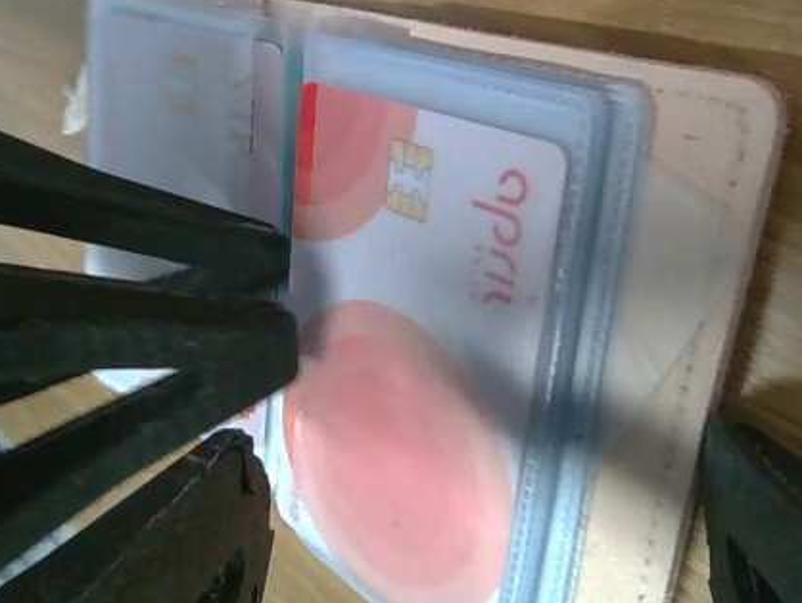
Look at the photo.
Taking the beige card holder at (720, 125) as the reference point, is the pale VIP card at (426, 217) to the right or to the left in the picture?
left
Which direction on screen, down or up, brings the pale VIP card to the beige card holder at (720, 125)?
up
